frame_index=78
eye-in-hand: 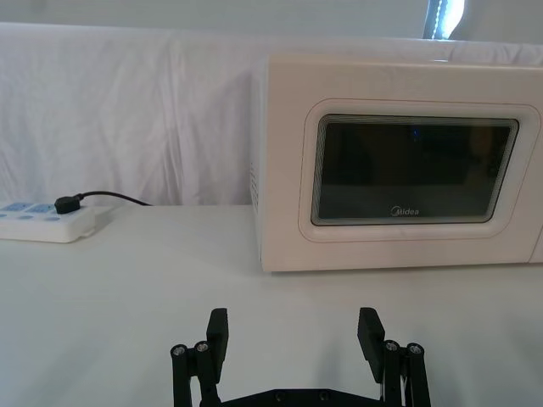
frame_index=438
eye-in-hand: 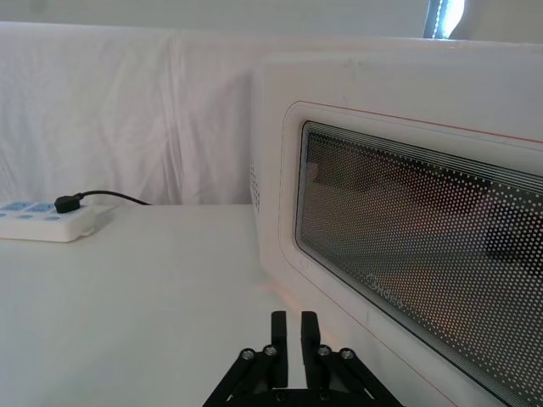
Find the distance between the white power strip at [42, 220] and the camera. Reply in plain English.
47.3 cm, roughly.
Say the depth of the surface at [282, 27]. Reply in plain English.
Approximately 81.6 cm.
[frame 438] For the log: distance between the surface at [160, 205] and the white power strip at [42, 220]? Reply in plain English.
I'd say 18.7 cm.
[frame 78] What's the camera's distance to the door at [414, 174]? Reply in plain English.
Somewhere near 38.0 cm.
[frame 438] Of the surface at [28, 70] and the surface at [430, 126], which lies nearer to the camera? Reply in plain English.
The surface at [430, 126], I think.
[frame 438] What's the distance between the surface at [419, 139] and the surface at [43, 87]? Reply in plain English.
approx 64.4 cm
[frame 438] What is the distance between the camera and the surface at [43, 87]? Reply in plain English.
58.1 cm, roughly.
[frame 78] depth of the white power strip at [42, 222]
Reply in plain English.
Approximately 47.3 cm.
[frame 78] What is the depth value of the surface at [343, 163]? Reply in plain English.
Around 36.2 cm.
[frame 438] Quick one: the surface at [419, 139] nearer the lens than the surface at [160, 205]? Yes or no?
yes
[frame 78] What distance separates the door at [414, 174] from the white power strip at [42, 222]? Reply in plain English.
The distance is about 50.0 cm.
